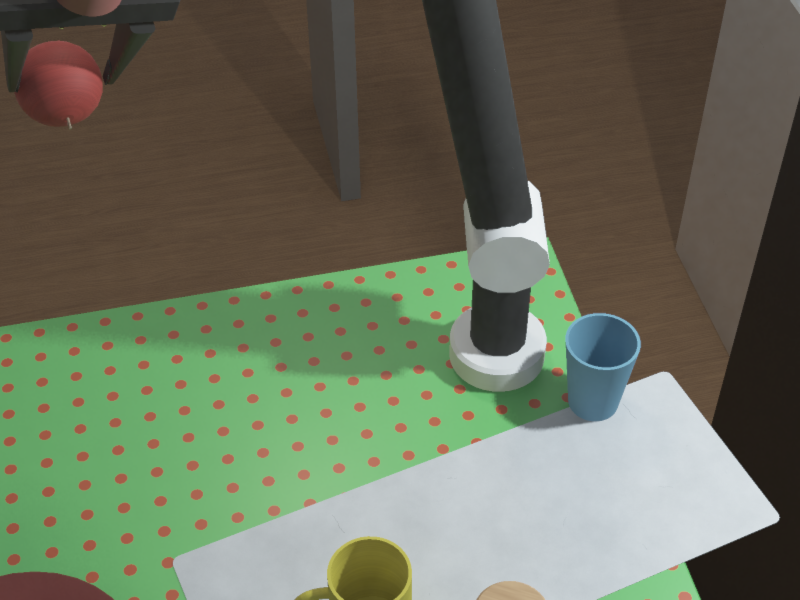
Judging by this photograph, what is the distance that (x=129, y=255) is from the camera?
273.0 centimetres

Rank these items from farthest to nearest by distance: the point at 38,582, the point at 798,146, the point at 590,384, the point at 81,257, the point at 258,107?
the point at 258,107 > the point at 81,257 > the point at 798,146 > the point at 590,384 > the point at 38,582

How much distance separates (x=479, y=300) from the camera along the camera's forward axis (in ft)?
4.46

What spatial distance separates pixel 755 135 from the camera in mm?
2263

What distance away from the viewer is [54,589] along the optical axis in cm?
124.5

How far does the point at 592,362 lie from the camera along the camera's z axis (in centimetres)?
140.1

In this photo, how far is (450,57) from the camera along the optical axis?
3.690ft

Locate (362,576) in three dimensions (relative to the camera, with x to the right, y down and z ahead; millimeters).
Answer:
(-34, 249, 1222)

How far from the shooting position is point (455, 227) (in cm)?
277.9

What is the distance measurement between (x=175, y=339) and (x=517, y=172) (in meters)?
0.45

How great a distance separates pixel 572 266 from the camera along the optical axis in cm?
270.3

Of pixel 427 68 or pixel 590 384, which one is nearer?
pixel 590 384

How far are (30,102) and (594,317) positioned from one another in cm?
58.0

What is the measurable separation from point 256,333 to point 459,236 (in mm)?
1327

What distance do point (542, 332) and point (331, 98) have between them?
1377 millimetres

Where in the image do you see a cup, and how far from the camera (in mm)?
(599, 349), 1389 mm

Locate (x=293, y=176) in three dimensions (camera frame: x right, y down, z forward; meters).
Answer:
(-0.226, -0.263, 2.886)

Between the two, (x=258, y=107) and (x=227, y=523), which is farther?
(x=258, y=107)
